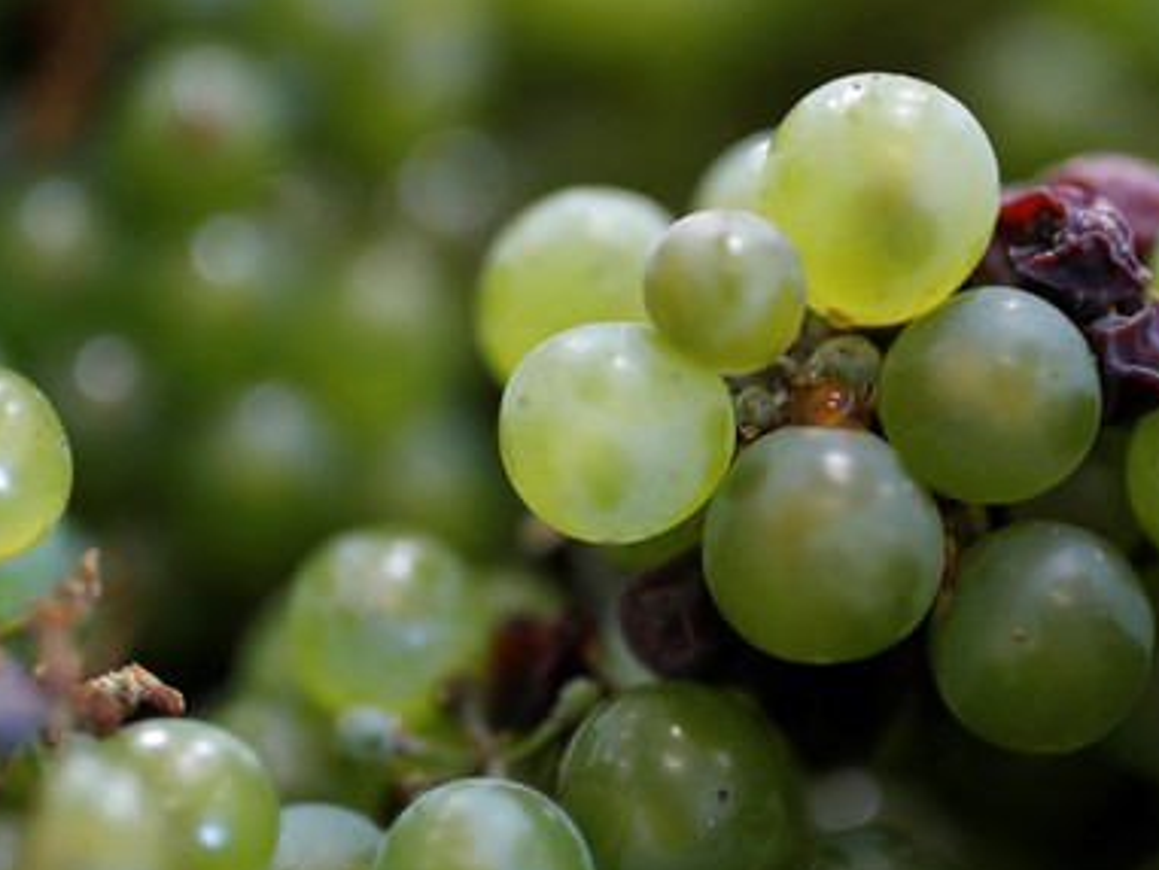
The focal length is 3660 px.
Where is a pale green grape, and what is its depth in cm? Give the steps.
Position in the image: (880, 196)
Edges: (865, 74), (898, 320)
Apparent size = √((898 − 865)² + (320 − 74)²) = 248 px
Actual size ≈ 1.4 cm
Depth = focal length × actual size ÷ apparent size = 3660 × 1.4 ÷ 248 = 20.7 cm
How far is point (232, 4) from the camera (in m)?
0.282
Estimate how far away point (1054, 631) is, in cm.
21.1
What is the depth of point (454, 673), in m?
0.233
